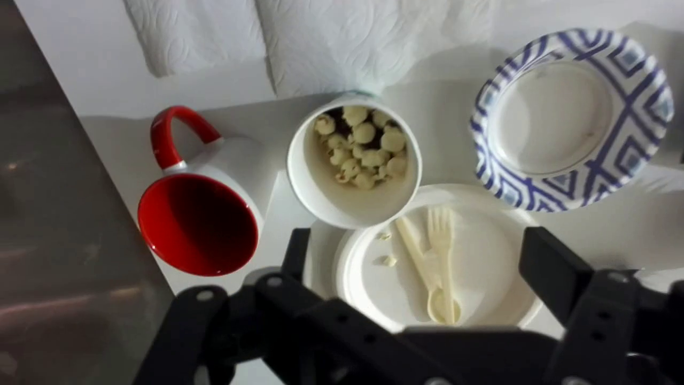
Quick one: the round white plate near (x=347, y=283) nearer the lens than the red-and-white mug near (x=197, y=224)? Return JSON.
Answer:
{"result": false}
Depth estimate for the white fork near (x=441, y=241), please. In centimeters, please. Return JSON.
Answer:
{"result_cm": 39.6}
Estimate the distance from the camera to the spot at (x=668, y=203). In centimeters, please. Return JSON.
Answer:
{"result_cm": 36.8}
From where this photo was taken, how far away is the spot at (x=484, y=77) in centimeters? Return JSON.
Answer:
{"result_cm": 32.8}
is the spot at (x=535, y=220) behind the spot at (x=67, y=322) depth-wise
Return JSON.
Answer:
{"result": false}
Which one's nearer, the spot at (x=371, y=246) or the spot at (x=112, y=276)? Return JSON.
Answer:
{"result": "spot at (x=371, y=246)"}
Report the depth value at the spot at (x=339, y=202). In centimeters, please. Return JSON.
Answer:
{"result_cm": 28.9}
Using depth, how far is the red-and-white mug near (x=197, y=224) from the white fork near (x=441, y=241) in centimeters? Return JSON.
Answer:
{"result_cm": 23.2}
